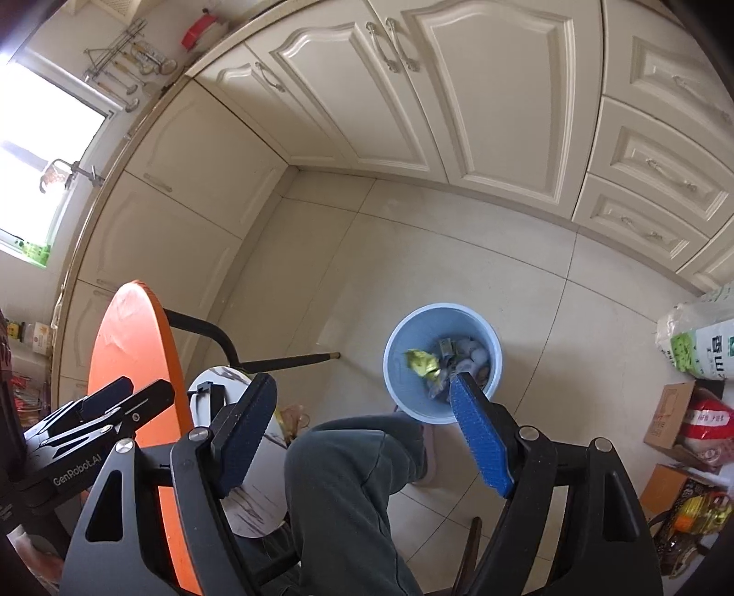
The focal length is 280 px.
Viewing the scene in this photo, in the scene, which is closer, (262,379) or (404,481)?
(262,379)

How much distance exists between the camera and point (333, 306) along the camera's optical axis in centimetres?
98.0

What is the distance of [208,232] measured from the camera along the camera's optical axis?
103.3cm

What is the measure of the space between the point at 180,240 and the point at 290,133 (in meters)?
0.600

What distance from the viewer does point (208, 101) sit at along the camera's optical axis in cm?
76.0

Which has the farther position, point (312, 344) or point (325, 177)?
point (325, 177)

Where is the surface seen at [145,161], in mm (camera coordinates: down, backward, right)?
(-493, -689, -761)

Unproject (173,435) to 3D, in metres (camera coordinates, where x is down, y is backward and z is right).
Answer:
(0.115, -0.182, -0.160)

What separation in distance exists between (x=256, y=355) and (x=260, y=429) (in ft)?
3.504

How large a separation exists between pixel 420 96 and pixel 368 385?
0.805 metres

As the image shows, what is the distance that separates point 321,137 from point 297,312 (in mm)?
650

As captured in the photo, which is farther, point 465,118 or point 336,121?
point 336,121

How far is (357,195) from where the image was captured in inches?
42.40

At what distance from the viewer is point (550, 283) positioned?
684mm

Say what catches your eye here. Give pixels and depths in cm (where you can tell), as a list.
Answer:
- crumpled yellow-green snack wrapper (422, 362): 68.7 cm
- round pale-blue plastic bin (493, 362)
- white-and-green sack (702, 339)

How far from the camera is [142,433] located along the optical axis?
0.211 metres

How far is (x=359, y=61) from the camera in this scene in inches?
18.25

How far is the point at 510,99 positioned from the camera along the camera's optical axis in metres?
0.387
